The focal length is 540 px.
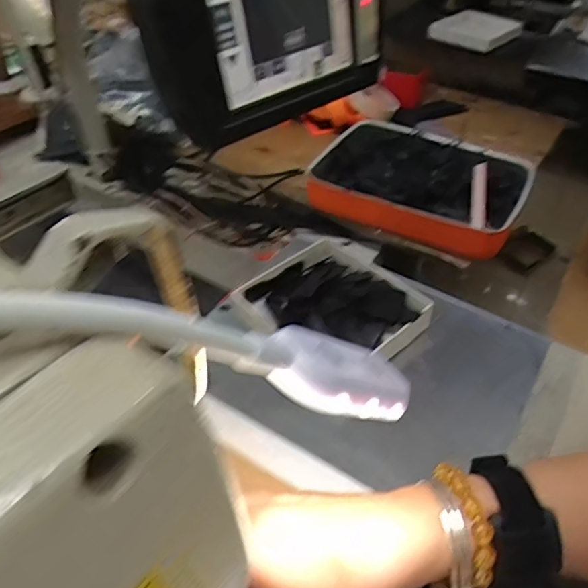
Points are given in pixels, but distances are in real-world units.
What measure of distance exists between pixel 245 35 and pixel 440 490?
0.972ft

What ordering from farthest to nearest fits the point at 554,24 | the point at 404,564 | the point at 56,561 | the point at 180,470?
the point at 554,24 → the point at 404,564 → the point at 180,470 → the point at 56,561

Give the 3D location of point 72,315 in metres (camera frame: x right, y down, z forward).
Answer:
(-0.047, 0.004, 0.120)

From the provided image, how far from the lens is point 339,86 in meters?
0.417

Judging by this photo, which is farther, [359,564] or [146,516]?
[359,564]

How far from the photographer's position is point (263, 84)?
36.8 centimetres

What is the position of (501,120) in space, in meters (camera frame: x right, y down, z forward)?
(0.361, -0.302, 0.889)

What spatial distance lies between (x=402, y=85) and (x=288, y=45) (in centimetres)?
59.8

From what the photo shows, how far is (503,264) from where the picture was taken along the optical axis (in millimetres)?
1679

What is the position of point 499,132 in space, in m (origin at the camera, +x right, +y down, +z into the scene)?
(0.369, -0.289, 0.917)

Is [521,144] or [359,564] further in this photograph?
[521,144]

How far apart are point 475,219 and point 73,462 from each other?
0.632 metres

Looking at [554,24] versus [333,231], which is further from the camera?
[554,24]

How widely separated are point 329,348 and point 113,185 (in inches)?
27.89

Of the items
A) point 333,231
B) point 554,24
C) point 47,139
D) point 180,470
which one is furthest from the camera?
point 554,24

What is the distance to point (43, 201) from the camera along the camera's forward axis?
0.542 metres

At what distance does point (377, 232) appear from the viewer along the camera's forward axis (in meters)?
0.676

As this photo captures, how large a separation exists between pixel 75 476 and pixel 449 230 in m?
0.564

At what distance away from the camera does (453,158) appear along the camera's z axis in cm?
73.8

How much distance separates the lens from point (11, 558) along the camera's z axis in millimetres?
97

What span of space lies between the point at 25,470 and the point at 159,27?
0.283 metres

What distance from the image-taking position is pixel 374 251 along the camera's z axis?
27.25 inches

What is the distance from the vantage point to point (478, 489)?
10.68 inches
